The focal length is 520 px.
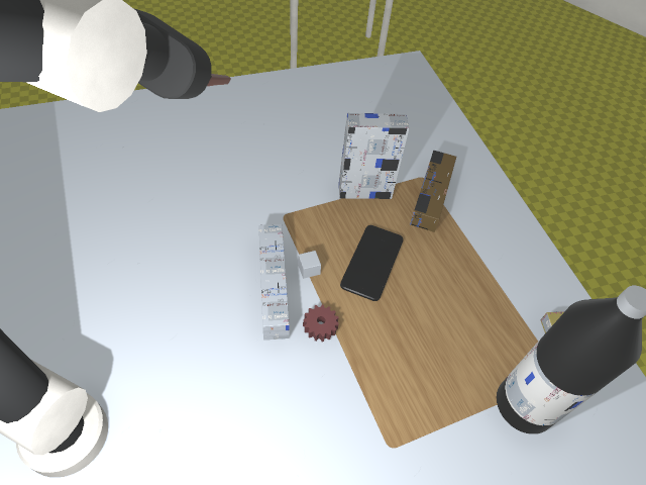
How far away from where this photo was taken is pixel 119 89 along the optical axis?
408mm

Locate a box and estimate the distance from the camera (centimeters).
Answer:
[371, 155], 90.9 centimeters

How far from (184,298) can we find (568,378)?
1.867 feet

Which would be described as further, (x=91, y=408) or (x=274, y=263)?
(x=274, y=263)

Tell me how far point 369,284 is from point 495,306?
0.212 meters

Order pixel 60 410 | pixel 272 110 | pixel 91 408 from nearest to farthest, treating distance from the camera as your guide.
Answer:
pixel 60 410
pixel 91 408
pixel 272 110

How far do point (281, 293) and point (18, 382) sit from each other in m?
0.379

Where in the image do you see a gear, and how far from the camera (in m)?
[320,317], 0.830 m

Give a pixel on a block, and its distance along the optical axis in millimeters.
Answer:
(309, 264), 869 millimeters

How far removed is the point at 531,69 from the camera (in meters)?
2.564

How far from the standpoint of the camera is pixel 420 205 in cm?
94.9

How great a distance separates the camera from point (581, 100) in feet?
8.010

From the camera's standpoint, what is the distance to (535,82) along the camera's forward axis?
250.3cm

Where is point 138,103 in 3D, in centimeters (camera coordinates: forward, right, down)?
(112.4, -39.5, -29.7)

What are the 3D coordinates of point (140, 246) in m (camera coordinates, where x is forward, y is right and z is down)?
(0.907, -0.315, 0.006)

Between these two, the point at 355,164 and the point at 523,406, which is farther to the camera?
the point at 355,164

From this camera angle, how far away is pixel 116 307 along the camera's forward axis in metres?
0.835

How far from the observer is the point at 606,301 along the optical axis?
22.24 inches

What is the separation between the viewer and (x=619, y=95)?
2.481 m

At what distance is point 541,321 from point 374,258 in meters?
0.292
